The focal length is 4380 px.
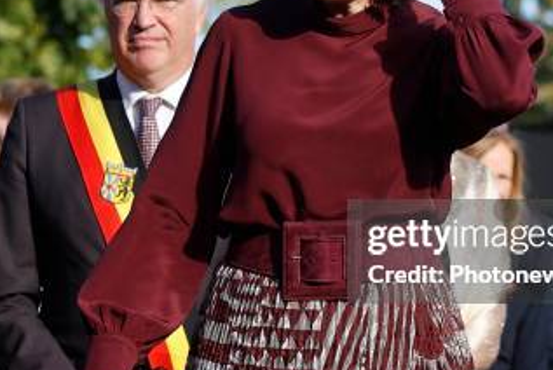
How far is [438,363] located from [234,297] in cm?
43

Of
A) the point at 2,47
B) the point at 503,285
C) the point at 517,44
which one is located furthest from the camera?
the point at 2,47

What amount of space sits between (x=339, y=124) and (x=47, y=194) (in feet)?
10.3

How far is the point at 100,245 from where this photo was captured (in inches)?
430

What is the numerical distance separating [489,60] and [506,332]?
776 centimetres

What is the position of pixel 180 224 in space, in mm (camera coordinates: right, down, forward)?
(-188, 77, 8558)

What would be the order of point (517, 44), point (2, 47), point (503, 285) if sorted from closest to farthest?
point (517, 44) → point (503, 285) → point (2, 47)

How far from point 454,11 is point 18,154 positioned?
3515mm

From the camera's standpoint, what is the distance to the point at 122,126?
1137 centimetres

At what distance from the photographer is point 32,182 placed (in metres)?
11.2

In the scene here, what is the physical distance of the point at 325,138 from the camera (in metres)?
8.04

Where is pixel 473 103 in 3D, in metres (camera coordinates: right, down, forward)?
(0.35, -0.14, 7.78)

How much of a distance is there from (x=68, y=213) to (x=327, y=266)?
10.2ft

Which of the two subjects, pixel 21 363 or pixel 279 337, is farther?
pixel 21 363

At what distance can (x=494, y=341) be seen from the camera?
1175cm

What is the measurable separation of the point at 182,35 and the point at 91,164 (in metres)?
0.58

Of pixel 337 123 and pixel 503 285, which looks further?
pixel 503 285

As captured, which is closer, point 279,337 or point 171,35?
point 279,337

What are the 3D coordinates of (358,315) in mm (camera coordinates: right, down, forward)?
(151, 239, 8054)

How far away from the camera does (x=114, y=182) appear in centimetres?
1113

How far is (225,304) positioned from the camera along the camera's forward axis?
820 centimetres

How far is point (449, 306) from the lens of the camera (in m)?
8.15

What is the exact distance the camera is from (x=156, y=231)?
8.52m
